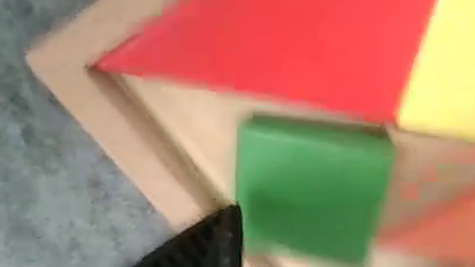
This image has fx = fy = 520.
What gripper opening do I need for the green square at (311, 178) (mm)?
About 37 millimetres
If I'm looking through this camera, how far away is the green square at (311, 178) (mm)?
About 129 millimetres
How far does the green square at (311, 178) sit from the red triangle at (313, 22) (mm)?
About 39 millimetres
Depth estimate for the red triangle at (313, 22), please. Use mm.
About 115 millimetres
